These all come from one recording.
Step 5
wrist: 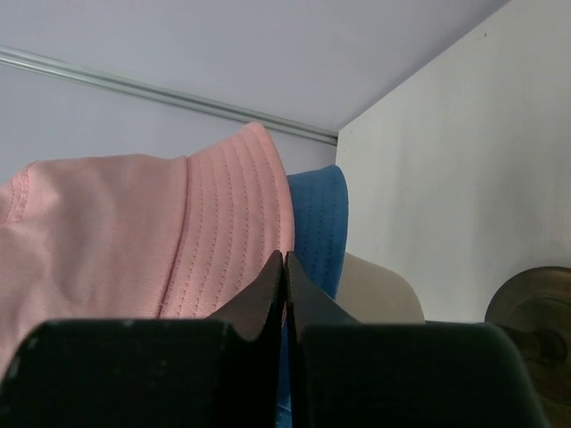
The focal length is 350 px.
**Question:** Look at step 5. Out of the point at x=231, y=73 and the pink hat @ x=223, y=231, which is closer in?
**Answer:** The pink hat @ x=223, y=231

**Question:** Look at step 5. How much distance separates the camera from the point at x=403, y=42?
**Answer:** 57.3 cm

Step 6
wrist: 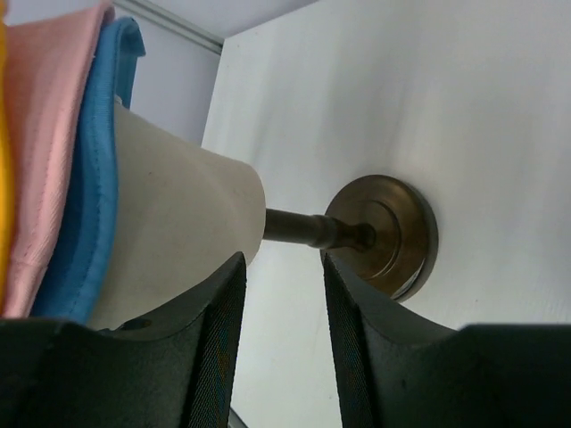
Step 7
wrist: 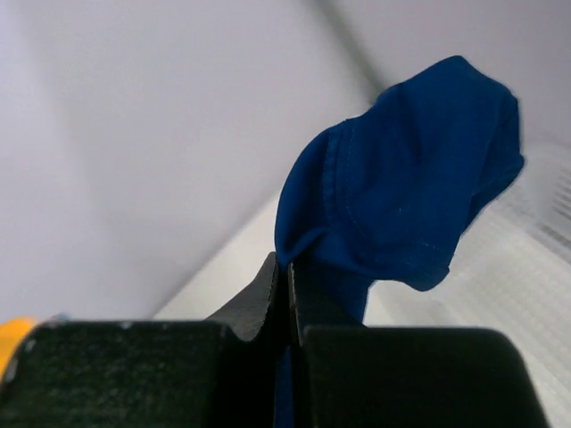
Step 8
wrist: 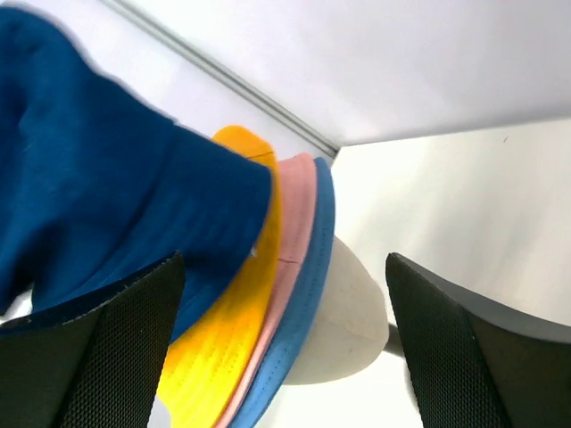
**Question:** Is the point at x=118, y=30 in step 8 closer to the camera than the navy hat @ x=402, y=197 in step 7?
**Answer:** No

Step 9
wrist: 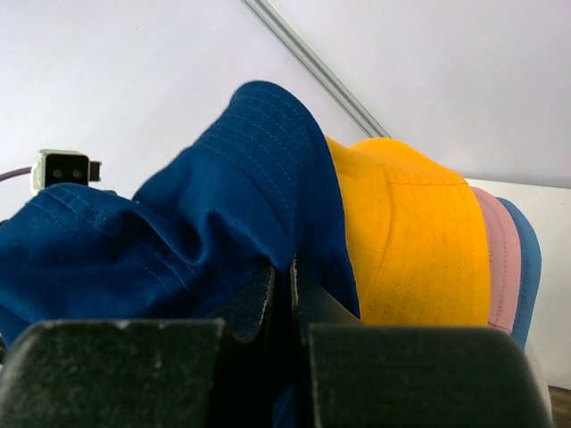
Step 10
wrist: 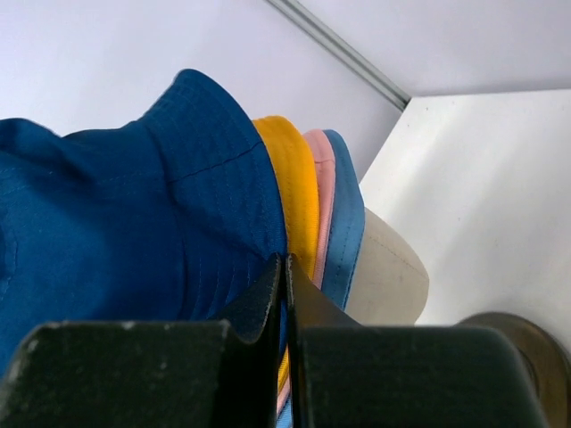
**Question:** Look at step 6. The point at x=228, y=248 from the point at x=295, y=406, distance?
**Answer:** 37.2 cm

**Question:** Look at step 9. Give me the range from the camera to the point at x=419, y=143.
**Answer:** 80.3 cm

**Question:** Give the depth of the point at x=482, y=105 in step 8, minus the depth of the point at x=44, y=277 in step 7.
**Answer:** -16.9 cm

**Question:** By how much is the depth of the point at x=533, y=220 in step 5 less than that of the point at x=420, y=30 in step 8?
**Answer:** 8.2 cm

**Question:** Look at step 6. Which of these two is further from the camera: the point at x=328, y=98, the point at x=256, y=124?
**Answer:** The point at x=256, y=124

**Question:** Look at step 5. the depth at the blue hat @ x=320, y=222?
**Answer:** 17.5 cm

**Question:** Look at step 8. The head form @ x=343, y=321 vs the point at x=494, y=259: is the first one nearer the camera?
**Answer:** Yes

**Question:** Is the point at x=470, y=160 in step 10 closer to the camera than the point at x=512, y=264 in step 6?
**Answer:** No

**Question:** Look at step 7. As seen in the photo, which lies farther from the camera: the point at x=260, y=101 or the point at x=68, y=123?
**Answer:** The point at x=260, y=101

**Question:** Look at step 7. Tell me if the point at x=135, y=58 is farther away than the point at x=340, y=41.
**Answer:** No

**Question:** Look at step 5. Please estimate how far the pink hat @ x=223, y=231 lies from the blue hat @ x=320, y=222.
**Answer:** 4.8 cm

